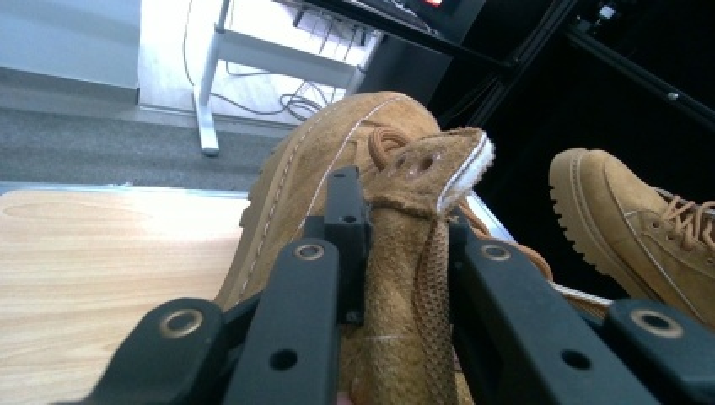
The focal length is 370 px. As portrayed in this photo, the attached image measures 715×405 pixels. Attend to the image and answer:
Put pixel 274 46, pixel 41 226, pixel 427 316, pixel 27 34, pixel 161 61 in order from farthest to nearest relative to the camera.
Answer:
1. pixel 161 61
2. pixel 274 46
3. pixel 27 34
4. pixel 41 226
5. pixel 427 316

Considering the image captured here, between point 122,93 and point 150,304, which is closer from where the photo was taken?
point 150,304

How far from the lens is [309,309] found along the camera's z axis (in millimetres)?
61

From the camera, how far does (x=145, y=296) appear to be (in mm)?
383

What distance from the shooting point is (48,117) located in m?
1.292

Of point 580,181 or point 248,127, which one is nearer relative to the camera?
point 580,181

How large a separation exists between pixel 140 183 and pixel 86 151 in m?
0.217

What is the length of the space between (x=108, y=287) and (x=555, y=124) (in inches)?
59.92

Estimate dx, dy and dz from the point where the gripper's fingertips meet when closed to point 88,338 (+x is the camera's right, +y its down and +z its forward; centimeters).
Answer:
(-25.7, 12.3, 22.2)

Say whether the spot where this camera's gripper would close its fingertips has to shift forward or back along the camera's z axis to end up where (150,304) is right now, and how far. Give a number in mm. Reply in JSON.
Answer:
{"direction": "forward", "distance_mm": 269}

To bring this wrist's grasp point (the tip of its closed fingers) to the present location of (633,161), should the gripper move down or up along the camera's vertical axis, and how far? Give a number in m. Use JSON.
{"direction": "up", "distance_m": 0.144}

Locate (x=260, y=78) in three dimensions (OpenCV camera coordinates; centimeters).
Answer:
(-58.3, -74.9, 220.1)

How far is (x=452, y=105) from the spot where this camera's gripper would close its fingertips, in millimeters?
1806

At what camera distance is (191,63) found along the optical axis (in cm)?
177.8

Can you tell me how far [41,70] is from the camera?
1.332 meters

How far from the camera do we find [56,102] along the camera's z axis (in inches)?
53.47

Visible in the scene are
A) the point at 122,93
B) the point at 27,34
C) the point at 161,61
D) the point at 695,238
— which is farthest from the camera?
the point at 161,61

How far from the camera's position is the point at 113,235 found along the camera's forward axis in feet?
1.368

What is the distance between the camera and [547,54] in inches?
53.74

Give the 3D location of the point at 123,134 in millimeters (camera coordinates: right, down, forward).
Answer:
(-894, -263, 1393)

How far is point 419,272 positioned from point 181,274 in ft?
1.335

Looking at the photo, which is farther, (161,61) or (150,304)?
(161,61)

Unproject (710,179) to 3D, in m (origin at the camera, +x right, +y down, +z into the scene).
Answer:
(1.041, -0.068, 1.071)

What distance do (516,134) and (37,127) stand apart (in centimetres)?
179.5

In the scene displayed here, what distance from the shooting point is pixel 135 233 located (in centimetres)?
43.1

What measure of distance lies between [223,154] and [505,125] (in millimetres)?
1217

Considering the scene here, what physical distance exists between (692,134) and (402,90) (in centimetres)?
120.6
